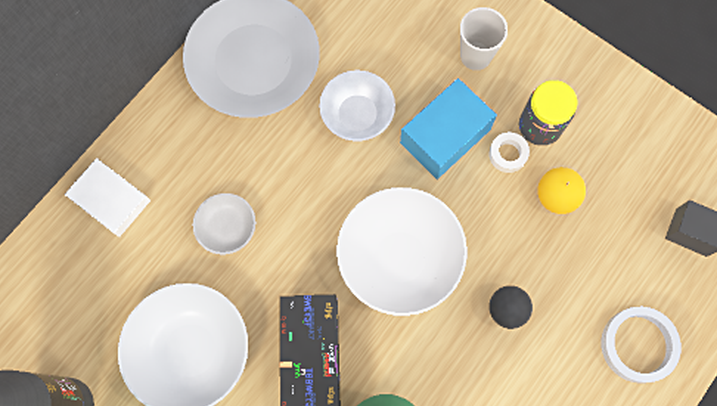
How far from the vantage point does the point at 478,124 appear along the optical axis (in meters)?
1.099

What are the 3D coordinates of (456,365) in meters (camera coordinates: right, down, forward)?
(0.130, 0.215, 1.080)

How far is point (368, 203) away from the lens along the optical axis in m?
1.091

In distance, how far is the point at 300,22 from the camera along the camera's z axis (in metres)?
1.188

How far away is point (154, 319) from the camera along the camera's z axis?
1084mm

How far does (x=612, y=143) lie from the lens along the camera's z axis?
1.155m

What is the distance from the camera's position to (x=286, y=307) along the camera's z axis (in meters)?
1.030

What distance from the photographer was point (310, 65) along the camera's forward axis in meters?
1.170

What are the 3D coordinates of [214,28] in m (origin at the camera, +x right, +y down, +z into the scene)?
(-0.211, -0.255, 1.195)

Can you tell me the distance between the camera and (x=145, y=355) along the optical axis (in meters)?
1.076

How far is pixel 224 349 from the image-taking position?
108.3 centimetres
